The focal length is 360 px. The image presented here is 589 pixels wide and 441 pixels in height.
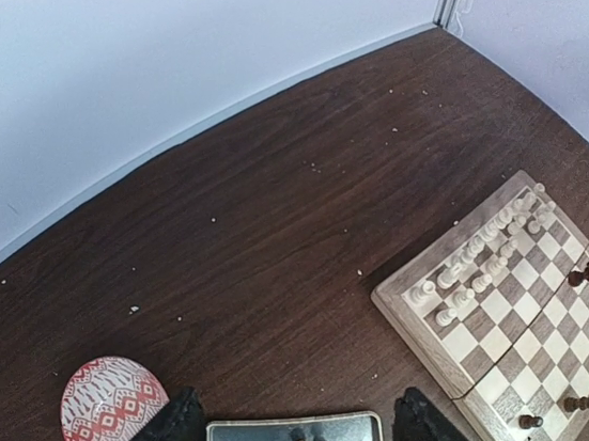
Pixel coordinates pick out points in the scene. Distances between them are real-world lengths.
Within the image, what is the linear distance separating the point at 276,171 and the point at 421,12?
0.508 metres

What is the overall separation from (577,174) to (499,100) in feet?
0.610

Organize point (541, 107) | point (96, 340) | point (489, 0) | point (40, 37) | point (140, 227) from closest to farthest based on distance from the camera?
1. point (40, 37)
2. point (96, 340)
3. point (140, 227)
4. point (541, 107)
5. point (489, 0)

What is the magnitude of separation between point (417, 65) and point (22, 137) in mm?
612

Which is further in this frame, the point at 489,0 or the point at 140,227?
the point at 489,0

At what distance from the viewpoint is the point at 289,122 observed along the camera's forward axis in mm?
495

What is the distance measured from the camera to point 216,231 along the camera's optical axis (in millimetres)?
411

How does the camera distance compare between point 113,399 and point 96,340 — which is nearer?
point 113,399

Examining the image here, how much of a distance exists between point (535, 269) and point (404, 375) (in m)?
0.200

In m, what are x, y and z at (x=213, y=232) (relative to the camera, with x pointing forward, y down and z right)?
(0.410, 0.014, -0.094)

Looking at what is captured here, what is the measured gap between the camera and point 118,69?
0.365 meters

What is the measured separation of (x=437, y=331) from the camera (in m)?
0.328

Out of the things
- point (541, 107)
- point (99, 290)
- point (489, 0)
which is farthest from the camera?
point (489, 0)

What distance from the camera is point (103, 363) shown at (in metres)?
0.285

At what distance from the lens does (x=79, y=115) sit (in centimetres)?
37.2

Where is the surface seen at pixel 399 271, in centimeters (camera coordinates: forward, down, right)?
(36.1, 5.3, 10.9)

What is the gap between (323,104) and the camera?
1.686 feet

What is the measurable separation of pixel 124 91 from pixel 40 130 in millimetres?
116

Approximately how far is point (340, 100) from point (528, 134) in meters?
0.321

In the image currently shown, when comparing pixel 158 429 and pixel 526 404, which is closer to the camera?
pixel 158 429

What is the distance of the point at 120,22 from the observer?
324 millimetres

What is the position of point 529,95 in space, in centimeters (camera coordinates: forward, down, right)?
(55.1, -23.5, 44.2)

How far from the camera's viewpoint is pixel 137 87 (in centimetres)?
40.0
